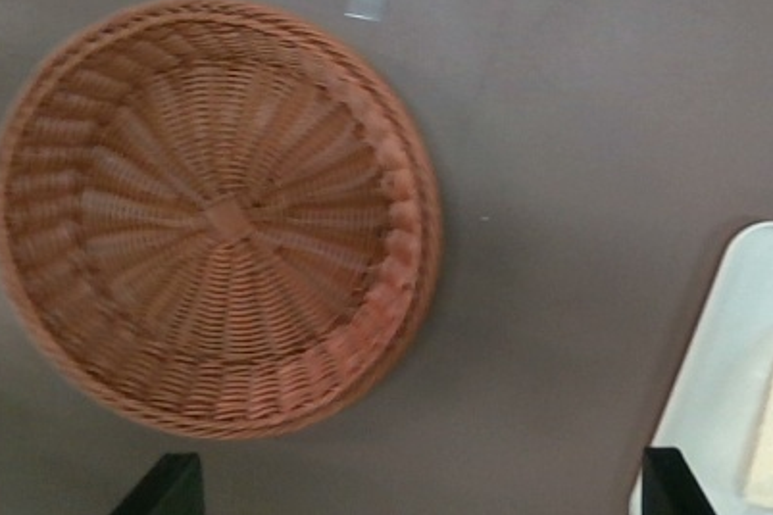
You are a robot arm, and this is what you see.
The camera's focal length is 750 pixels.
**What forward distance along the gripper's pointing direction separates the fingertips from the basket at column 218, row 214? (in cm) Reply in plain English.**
In the pointing direction, the distance still to close between the jaws and the basket at column 218, row 214 is 36.7 cm.

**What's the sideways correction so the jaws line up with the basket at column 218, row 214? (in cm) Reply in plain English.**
The sideways correction needed to align the end effector with the basket at column 218, row 214 is 16.7 cm to the left.

